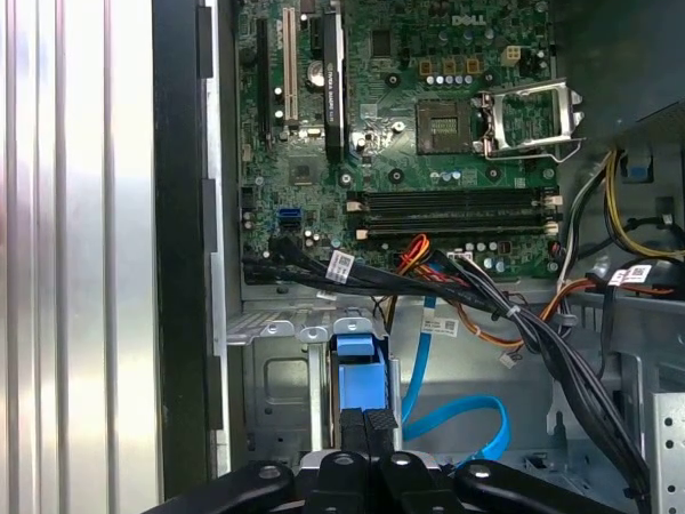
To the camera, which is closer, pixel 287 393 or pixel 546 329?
pixel 546 329

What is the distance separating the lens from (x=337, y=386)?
20.8cm

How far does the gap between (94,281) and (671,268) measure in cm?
43.7

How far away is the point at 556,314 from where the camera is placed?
1.083 ft

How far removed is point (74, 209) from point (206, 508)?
34.2cm

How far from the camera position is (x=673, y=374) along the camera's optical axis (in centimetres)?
23.7

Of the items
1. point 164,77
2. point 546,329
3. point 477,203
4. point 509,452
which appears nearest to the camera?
point 164,77

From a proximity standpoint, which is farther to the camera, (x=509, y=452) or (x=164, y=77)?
(x=509, y=452)

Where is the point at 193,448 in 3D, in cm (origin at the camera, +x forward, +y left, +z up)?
(18.8, 6.2, -8.0)

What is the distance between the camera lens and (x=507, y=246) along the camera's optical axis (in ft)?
1.13

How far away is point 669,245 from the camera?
358 millimetres

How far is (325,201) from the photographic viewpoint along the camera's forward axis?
13.71 inches

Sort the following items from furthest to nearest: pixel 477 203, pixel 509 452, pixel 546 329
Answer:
pixel 509 452 → pixel 477 203 → pixel 546 329

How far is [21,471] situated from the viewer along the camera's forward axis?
0.36 meters

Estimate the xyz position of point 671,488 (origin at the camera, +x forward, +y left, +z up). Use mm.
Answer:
(207, -150, -105)

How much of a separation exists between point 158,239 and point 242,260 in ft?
0.46

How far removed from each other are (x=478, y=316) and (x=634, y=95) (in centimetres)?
18.3

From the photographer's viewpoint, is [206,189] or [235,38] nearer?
[206,189]

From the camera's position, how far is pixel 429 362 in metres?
0.36

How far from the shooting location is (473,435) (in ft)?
1.20

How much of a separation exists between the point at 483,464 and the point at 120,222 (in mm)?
340

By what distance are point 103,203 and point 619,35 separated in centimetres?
38.7

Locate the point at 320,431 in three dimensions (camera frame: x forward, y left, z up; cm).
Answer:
(20.8, 1.0, -8.0)
